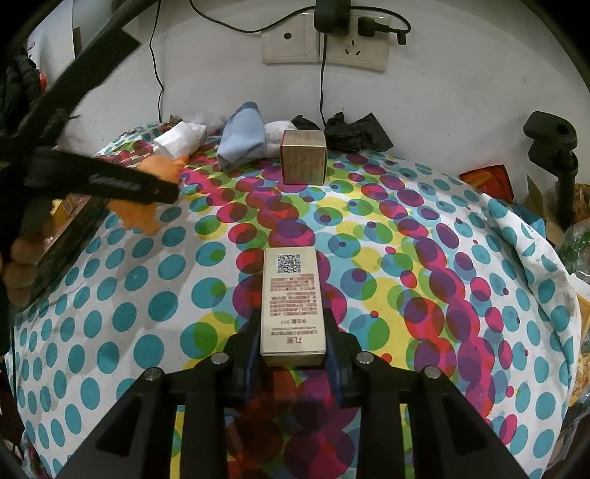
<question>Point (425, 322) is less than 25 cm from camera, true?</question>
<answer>Yes</answer>
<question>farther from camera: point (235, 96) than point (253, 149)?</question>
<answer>Yes</answer>
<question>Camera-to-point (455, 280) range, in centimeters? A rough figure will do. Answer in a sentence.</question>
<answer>Point (455, 280) lies at roughly 14 cm from the camera.</answer>
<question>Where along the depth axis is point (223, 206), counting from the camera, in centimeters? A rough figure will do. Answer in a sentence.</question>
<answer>In this image, the depth of point (223, 206) is roughly 20 cm.</answer>
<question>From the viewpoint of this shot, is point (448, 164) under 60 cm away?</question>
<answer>Yes</answer>
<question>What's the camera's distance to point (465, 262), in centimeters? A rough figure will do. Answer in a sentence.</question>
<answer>The scene depth at point (465, 262) is 15 cm.</answer>
